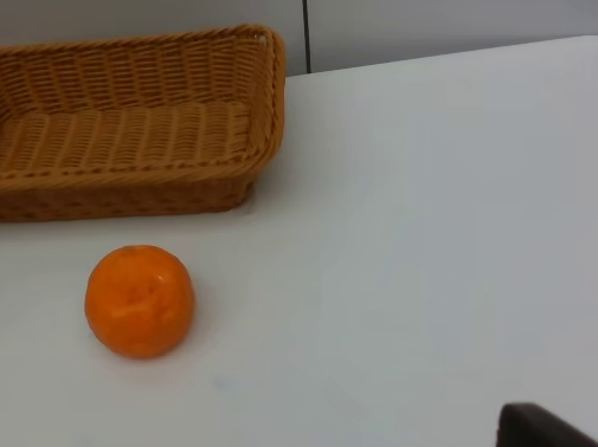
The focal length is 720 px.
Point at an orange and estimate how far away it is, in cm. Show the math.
Pixel: (139, 297)
Endpoints: (139, 246), (139, 358)
Size in pixels = 358 − 246 = 112 px
Physical size ≈ 7.3 cm
Depth = focal length × physical size ÷ size in pixels = 720 × 7.3 ÷ 112 = 46.9 cm
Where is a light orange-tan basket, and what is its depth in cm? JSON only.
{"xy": [139, 125], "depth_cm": 65.0}
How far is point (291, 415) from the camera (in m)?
0.432
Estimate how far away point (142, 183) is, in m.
0.509
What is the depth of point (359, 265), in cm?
50.6
